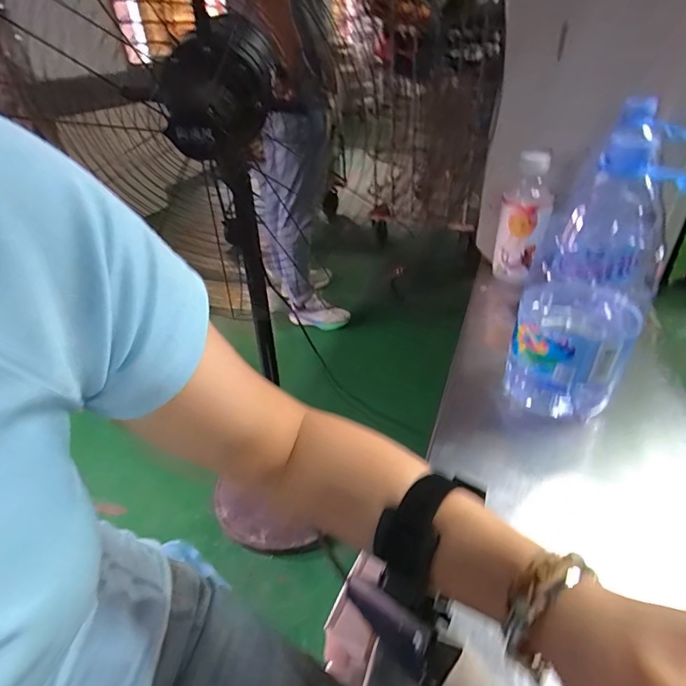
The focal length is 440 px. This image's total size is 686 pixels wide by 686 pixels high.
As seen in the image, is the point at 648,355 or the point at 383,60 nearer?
the point at 648,355

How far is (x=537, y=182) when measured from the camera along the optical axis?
1.946 feet

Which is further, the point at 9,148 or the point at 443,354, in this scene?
the point at 443,354

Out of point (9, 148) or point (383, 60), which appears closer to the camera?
point (9, 148)

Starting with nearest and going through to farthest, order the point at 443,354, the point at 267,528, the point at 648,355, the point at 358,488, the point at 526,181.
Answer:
the point at 358,488
the point at 648,355
the point at 526,181
the point at 267,528
the point at 443,354

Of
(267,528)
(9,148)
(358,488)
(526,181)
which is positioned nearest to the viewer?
(9,148)

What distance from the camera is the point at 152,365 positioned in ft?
0.662

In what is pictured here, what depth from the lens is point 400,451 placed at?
288mm

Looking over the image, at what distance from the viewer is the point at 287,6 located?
44.57 inches

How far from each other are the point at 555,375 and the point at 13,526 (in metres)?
0.408

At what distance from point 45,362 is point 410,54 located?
85.66 inches

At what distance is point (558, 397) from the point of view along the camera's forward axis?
0.423m

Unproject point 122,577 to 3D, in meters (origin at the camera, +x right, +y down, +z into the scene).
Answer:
(-0.185, 0.197, 0.367)

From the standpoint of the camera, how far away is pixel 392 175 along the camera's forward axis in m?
2.348

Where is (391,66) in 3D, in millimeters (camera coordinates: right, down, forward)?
(230, -1308, 2067)

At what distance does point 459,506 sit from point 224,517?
1035 millimetres

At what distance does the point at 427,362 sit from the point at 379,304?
0.317 m

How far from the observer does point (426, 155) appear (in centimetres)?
212.5

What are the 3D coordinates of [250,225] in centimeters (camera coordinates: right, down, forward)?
(-16.9, -21.5, 80.3)

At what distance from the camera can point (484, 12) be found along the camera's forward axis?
167.7 centimetres

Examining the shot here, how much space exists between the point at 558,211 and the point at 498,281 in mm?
284

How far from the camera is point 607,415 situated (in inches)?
18.67

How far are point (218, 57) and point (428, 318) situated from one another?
4.479 feet
